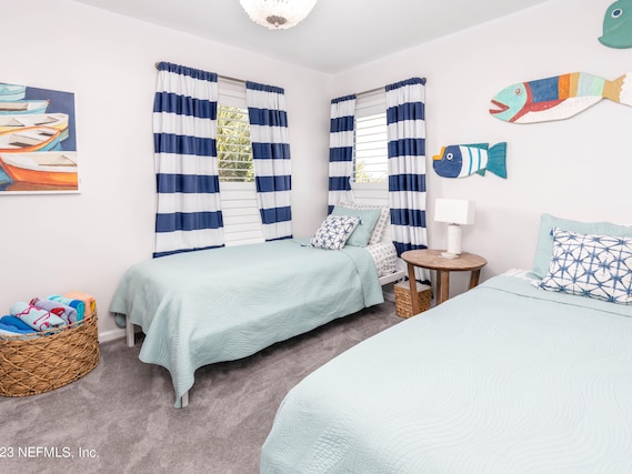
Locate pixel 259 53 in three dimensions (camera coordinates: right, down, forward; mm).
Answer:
(-530, -1731, 3368)

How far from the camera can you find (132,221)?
2.78 meters

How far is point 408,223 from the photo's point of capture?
3230 mm

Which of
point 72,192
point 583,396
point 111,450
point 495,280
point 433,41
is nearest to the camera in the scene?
point 583,396

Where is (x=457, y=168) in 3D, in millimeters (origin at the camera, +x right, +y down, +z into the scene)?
(1185, -577, 2924)

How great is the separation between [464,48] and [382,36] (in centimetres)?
67

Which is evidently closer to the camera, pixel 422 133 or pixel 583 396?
pixel 583 396

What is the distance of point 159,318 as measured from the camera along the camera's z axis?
2.04 metres

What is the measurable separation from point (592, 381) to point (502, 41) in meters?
2.52

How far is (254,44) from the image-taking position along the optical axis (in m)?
3.16

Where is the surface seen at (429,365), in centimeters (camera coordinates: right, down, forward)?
(37, 42, 113)

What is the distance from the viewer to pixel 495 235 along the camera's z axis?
2.75 meters

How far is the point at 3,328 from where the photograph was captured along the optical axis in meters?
2.08

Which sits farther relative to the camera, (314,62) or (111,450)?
(314,62)

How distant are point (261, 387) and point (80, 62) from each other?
2473 mm

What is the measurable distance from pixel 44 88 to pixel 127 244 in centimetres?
115

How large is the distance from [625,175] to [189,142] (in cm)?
307

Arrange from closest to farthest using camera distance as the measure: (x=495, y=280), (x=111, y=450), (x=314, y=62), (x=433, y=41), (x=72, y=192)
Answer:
1. (x=111, y=450)
2. (x=495, y=280)
3. (x=72, y=192)
4. (x=433, y=41)
5. (x=314, y=62)

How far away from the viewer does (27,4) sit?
2.28 meters

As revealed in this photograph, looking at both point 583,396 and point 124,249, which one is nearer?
point 583,396

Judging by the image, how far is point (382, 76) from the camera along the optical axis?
11.3 feet

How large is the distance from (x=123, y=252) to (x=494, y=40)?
325cm

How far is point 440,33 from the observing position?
289 cm
